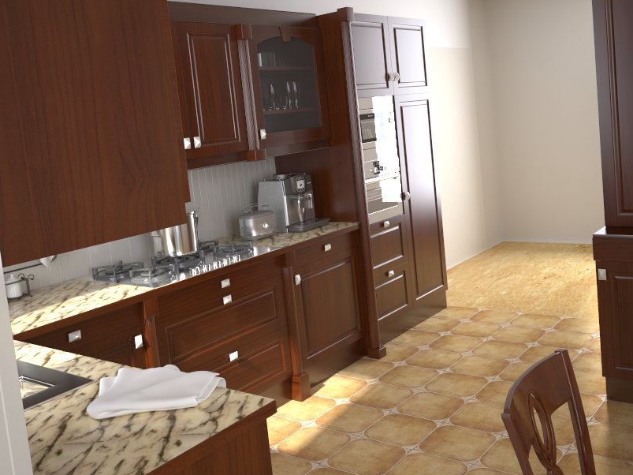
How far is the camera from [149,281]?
3025mm

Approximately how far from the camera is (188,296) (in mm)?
3072

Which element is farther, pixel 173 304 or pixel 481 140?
pixel 481 140

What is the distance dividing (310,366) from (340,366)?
289 mm

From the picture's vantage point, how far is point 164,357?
2979mm

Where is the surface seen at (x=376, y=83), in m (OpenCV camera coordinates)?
(0.37, -0.94, 4.22)

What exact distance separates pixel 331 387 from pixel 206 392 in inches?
86.0

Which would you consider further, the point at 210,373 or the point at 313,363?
the point at 313,363

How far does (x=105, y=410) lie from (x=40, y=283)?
1.73m

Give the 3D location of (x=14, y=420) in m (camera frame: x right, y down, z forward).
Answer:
(-0.45, 0.27, 1.06)

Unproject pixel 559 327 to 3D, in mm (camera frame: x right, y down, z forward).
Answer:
(1508, 552, 4387)

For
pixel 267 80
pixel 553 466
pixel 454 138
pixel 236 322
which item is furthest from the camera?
pixel 454 138

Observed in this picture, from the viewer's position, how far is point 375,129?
4.24m

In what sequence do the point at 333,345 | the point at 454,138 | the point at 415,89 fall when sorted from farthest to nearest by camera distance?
the point at 454,138 > the point at 415,89 > the point at 333,345

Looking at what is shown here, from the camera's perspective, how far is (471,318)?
15.5ft

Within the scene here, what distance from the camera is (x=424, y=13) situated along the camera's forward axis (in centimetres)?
583

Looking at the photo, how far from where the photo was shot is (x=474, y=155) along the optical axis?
6.63m

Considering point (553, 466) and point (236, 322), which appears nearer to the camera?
point (553, 466)

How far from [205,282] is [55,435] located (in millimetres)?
1610

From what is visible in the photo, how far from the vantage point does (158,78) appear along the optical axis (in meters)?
1.36

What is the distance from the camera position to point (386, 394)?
3633mm

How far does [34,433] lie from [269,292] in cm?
197

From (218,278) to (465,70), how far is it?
4.13 meters
